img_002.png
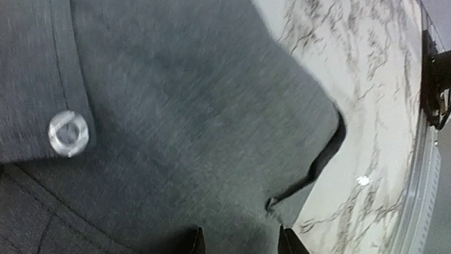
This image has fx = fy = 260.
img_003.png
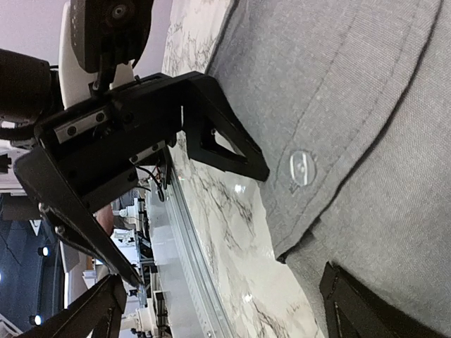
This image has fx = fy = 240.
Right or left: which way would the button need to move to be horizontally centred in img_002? right
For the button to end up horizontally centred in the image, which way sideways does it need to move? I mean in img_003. left
